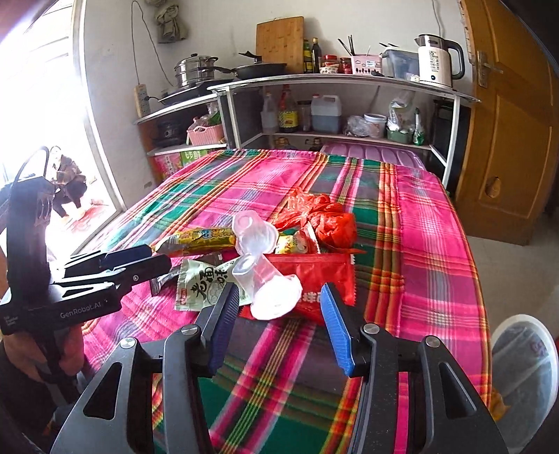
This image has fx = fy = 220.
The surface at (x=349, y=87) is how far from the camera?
Roughly 97.1 cm from the viewpoint.

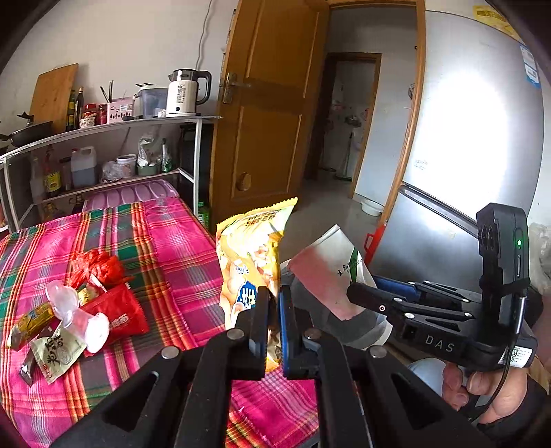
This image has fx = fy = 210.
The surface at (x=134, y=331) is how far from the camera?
Roughly 17.6 cm from the viewpoint.

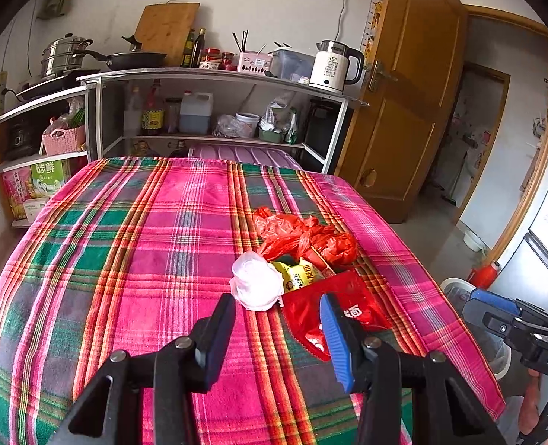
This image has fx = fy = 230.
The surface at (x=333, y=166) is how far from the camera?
Roughly 118.2 cm from the viewpoint.

